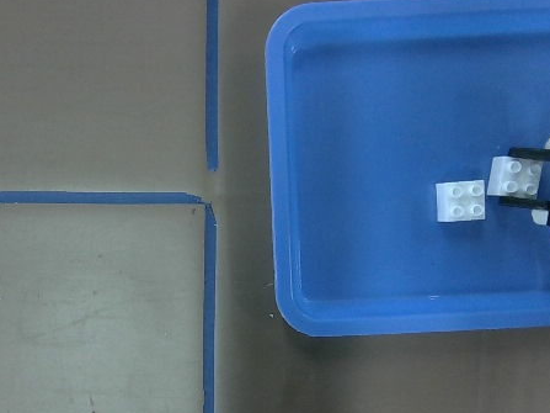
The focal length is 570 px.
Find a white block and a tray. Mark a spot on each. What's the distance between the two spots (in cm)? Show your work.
White block: pixel (460, 200), depth ≈ 46.8 cm
Tray: pixel (398, 95), depth ≈ 48.1 cm
Difference in the image plane ≈ 10.1 cm
Depth difference = 48.1 - 46.8 = 1.3 cm
Distance = √(difference in the image plane² + depth difference²) = √(10.1² + 1.3²) = 10.2 cm
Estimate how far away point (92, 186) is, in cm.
49.9
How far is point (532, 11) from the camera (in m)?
0.450
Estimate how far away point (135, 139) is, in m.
0.494
